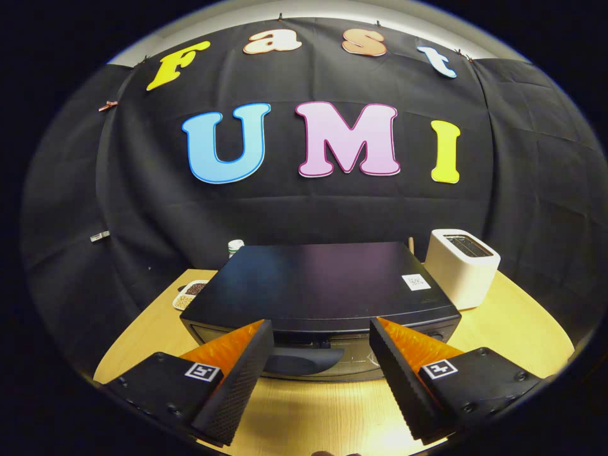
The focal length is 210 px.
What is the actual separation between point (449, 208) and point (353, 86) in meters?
0.69

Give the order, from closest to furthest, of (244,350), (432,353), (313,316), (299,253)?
(432,353) → (244,350) → (313,316) → (299,253)

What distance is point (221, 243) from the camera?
0.73 meters

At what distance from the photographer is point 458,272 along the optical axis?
1.145 ft

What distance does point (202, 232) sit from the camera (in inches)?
27.96

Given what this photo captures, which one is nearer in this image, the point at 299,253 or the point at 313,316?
the point at 313,316

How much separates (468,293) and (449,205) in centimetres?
54.3

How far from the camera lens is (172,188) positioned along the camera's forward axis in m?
0.64

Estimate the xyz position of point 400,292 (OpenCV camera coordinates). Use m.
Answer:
(0.110, 0.085, 0.209)

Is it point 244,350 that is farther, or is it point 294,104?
point 294,104

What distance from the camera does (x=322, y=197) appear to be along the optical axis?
69.9 cm

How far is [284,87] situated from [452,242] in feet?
2.51

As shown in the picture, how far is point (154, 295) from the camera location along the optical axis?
70.1cm

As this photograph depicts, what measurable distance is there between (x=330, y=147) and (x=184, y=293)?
0.69 meters

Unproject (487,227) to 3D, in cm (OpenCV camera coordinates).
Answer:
(94.5, -2.0, 76.1)

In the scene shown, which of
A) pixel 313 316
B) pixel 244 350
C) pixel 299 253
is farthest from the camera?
pixel 299 253

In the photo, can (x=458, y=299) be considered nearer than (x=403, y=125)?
Yes

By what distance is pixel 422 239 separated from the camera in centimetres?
76.5

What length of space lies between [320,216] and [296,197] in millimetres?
113

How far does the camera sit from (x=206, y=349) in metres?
0.09

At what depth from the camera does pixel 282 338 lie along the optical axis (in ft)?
0.57

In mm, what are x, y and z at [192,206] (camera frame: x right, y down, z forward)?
(-406, -91, 676)

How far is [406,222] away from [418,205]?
0.306 ft
